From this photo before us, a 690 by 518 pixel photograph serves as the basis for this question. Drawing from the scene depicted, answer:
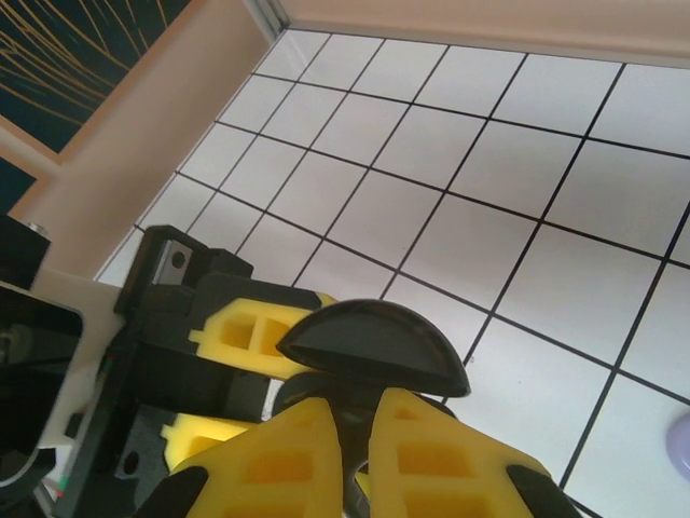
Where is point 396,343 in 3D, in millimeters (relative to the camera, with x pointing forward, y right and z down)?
(96, 12, 18)

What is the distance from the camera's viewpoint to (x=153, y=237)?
0.150 metres

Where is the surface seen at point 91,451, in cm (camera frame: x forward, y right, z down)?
(12.3, -7.4, 5.5)

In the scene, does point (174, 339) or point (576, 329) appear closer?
point (174, 339)

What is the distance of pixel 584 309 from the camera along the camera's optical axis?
346 mm

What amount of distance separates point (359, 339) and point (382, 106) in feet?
1.608

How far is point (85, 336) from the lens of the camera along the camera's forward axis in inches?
5.27

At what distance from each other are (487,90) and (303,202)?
248mm

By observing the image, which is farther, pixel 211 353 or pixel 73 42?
pixel 73 42

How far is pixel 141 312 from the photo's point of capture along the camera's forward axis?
13.5 cm

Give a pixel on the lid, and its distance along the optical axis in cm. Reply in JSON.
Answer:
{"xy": [372, 343], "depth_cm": 9.7}

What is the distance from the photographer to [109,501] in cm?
12.6

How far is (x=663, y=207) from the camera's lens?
0.357 metres

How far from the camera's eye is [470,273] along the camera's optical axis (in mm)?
396

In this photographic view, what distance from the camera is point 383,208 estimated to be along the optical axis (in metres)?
0.467

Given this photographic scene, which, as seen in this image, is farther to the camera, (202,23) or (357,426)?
(202,23)

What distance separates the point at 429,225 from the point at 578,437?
0.226 metres
